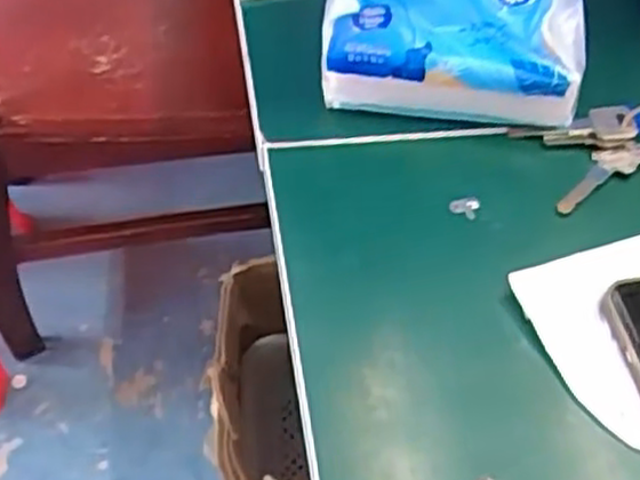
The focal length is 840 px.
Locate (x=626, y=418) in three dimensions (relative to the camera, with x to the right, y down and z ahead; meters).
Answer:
(0.136, 0.080, 0.369)

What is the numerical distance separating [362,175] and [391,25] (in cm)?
8.3

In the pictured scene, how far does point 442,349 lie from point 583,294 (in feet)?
0.258

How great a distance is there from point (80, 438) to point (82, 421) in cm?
2.4

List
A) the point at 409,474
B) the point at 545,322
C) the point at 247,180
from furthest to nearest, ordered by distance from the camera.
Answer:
the point at 247,180, the point at 545,322, the point at 409,474

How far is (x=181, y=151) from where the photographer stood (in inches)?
36.48

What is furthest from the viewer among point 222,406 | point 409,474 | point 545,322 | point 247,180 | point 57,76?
point 247,180

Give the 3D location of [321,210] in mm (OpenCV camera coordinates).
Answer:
(1, -15, 439)

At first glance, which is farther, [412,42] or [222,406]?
[222,406]

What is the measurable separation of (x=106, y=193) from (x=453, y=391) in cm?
103.4

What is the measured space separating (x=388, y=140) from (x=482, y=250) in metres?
0.091

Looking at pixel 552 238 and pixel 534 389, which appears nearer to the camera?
pixel 534 389

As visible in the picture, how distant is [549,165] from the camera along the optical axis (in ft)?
1.526

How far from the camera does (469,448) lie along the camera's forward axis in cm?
35.2

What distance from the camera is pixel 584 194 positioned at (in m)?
0.449

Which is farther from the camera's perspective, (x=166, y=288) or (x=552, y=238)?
(x=166, y=288)

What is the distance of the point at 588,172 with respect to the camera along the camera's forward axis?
1.506ft

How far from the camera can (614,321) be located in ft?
1.301

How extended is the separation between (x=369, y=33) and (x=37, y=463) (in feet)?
2.780

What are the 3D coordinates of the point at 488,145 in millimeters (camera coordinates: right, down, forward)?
(95, -53, 473)

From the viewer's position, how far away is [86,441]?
3.662 feet

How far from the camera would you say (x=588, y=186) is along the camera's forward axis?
0.452m

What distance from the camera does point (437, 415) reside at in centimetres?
36.1
